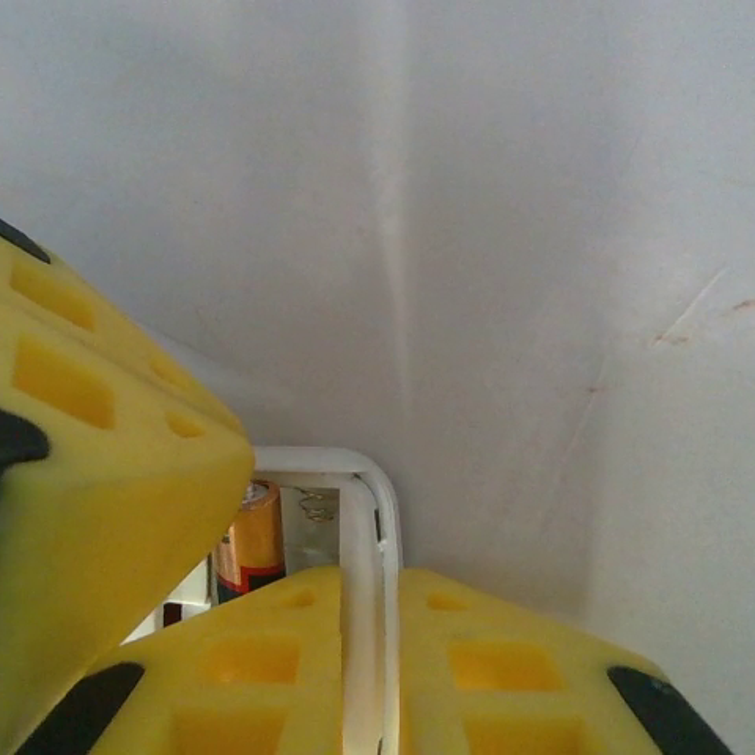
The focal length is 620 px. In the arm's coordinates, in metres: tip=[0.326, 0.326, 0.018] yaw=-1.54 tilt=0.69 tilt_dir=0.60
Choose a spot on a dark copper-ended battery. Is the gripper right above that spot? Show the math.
Dark copper-ended battery: pixel (250, 549)
Spot straight below the gripper: (373, 598)
Error right in the picture ≈ -0.013 m
Error up in the picture ≈ 0.008 m
Picture right, in the arm's axes = (cos(yaw), sin(yaw)) = (cos(-1.54), sin(-1.54)) = (0.031, -1.000)
Picture up, in the arm's axes = (-sin(yaw), cos(yaw)) = (1.000, 0.031)
Move = error right · picture right + error up · picture up = -0.013 · (0.031, -1.000) + 0.008 · (1.000, 0.031) = (0.008, 0.013) m
Target = tip + move = (0.326, 0.326) + (0.008, 0.013) = (0.334, 0.339) m
Length of the move = √(0.008² + 0.013²) = 0.015 m
Lined up (within 0.02 m)? 0.015 < 0.02, so yes
